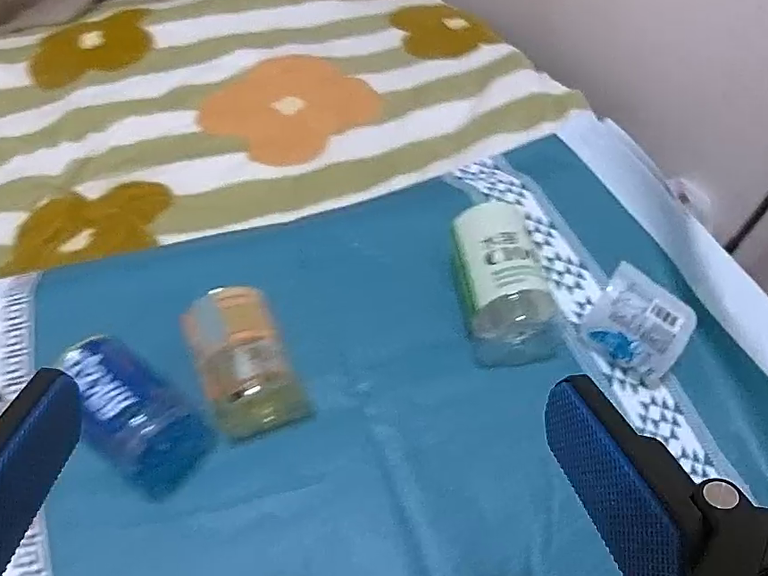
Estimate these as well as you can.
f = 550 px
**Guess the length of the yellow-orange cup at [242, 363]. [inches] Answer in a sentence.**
The physical length of the yellow-orange cup at [242, 363] comes to roughly 3.8 inches.

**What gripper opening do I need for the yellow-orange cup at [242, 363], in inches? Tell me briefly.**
The yellow-orange cup at [242, 363] is approximately 2.2 inches in width.

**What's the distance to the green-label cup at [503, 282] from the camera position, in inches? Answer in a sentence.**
The estimated depth of the green-label cup at [503, 282] from the camera is 13.8 inches.

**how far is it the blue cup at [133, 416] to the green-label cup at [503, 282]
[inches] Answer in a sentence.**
The 3D distance between the blue cup at [133, 416] and the green-label cup at [503, 282] comes to 9.7 inches.

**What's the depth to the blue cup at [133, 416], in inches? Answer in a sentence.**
From where the picture was taken, the blue cup at [133, 416] is about 11.2 inches away.

